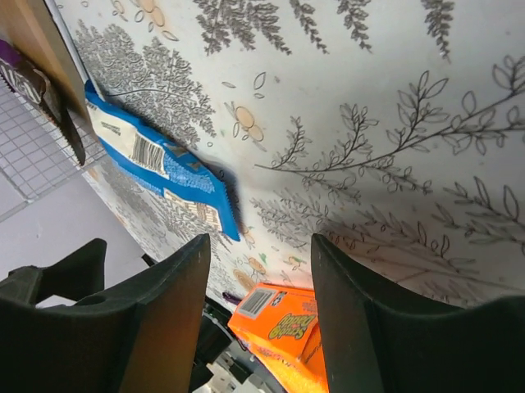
<question>Someone wants to drag the floral table cover at (358, 122) to the blue packet at (159, 164). Do they drag it right or left in the picture?</question>
<answer>Left</answer>
<question>Seen from the camera, does the floral table cover at (358, 122) have to move closer or farther to get over to the blue packet at (159, 164)?</question>
<answer>Farther</answer>
